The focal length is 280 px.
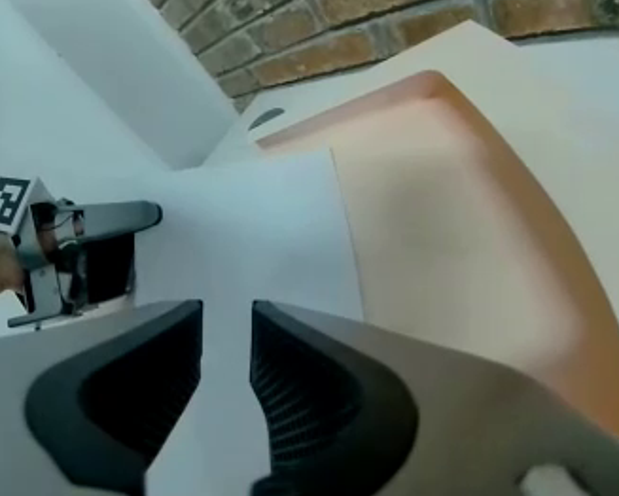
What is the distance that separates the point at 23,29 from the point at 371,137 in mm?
551

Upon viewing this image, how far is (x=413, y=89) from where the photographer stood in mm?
229

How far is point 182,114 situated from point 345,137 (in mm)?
368

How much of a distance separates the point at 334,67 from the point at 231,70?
20.7 centimetres

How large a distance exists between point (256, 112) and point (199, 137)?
16.6 cm

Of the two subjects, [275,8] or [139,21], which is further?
[139,21]

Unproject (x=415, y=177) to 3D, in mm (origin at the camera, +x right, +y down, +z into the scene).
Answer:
(83, -51, 222)

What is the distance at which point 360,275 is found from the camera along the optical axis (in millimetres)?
209

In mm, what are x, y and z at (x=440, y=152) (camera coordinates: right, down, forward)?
(106, -70, 221)

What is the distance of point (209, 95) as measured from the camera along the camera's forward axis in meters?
0.494

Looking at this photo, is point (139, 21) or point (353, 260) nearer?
point (353, 260)

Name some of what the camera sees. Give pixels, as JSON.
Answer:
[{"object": "paper", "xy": [224, 250]}]

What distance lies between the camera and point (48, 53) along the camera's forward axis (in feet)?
0.859

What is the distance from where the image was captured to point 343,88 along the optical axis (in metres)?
0.232

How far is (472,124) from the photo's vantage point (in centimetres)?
20.8

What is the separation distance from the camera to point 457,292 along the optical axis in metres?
0.172

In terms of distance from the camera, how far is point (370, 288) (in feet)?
0.657

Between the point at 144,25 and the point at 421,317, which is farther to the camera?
the point at 144,25
